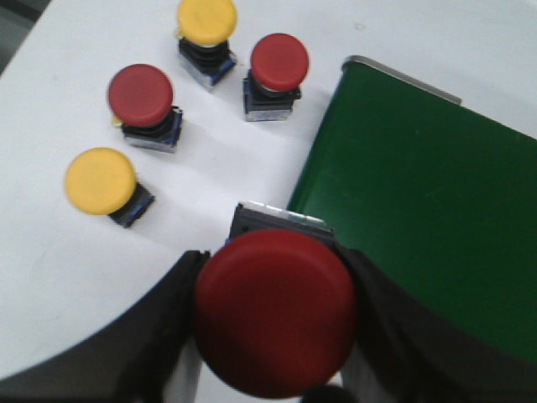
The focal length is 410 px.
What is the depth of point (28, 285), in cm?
28.6
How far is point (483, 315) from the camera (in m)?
0.252
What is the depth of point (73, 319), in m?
0.286
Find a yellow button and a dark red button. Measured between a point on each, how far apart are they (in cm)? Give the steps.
Yellow button: pixel (99, 176), depth ≈ 23.2 cm
Dark red button: pixel (140, 91), depth ≈ 24.5 cm
Offset in the image plane ≈ 5.4 cm
Depth offset = 24.5 − 23.2 = 1.3 cm
Distance = √(offset in the image plane² + depth offset²) = √(5.4² + 1.3²) = 5.6 cm
